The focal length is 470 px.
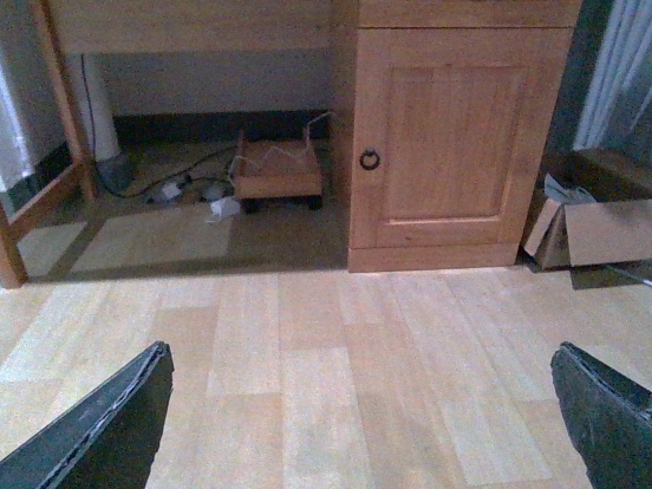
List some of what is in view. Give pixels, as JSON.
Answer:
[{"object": "cardboard box", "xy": [610, 229]}]

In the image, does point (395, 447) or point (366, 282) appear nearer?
point (395, 447)

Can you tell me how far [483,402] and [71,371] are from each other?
0.73 m

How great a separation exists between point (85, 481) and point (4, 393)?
0.92 metres

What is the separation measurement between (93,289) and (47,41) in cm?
77.3

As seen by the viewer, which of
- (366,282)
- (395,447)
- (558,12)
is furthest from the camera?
(366,282)

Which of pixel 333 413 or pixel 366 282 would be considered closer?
pixel 333 413

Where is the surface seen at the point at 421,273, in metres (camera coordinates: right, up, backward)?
(0.221, -0.068, -1.096)

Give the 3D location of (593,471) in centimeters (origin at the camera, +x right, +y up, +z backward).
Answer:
(5.0, -4.3, -8.7)

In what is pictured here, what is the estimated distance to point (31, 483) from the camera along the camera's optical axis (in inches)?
2.43

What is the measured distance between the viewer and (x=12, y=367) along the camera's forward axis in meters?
0.85

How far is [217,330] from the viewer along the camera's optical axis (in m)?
0.94

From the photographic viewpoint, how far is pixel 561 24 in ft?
2.88

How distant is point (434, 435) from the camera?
719mm

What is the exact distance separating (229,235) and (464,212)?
1.990 feet

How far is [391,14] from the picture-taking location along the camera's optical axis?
85.5 centimetres

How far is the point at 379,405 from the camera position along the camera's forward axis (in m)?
0.77

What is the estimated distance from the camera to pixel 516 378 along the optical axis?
82.3 centimetres
